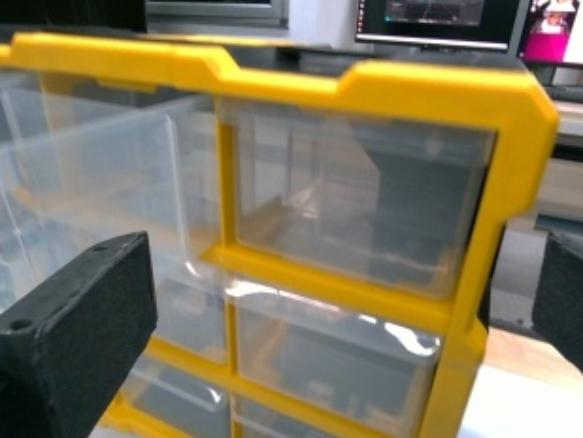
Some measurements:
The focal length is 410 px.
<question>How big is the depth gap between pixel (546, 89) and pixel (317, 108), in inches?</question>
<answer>47.7</answer>
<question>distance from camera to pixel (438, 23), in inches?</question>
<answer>61.5</answer>
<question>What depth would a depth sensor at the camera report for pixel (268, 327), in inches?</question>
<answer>9.5</answer>
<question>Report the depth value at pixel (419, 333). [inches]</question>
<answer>7.4</answer>
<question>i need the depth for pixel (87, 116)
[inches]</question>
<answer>7.8</answer>
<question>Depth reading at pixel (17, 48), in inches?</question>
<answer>8.9</answer>
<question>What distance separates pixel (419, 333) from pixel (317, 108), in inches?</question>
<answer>4.4</answer>
